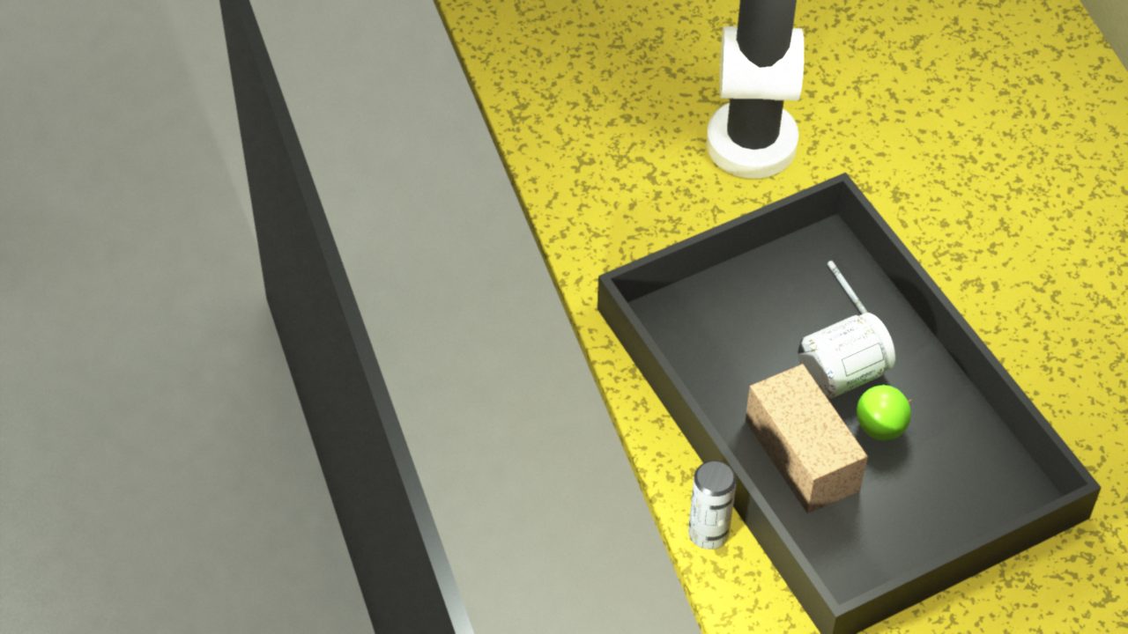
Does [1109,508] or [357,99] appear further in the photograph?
[357,99]

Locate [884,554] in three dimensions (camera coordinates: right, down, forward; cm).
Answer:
(41.0, 30.4, 284.4)

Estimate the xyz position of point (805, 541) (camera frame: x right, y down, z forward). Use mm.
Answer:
(310, 288, 2855)

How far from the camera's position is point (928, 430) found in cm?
296.1

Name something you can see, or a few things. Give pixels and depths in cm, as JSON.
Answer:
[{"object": "pencil", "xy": [847, 287], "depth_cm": 309.6}, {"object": "jar", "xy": [847, 354], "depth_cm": 293.2}]

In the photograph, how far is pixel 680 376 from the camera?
3.010 m

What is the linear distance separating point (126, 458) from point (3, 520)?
225mm

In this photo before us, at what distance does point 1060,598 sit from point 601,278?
0.738 metres

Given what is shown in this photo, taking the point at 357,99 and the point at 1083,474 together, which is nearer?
the point at 1083,474

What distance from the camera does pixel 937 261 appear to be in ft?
10.303

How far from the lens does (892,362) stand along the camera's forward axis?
296.9 cm

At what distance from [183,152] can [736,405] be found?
1.570 metres

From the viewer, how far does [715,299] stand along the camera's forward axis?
309.0cm

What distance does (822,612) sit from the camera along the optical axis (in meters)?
2.741

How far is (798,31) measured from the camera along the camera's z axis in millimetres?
3106

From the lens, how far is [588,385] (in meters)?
3.847

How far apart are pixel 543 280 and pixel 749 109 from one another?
0.915 metres

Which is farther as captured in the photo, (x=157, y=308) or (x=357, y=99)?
(x=357, y=99)
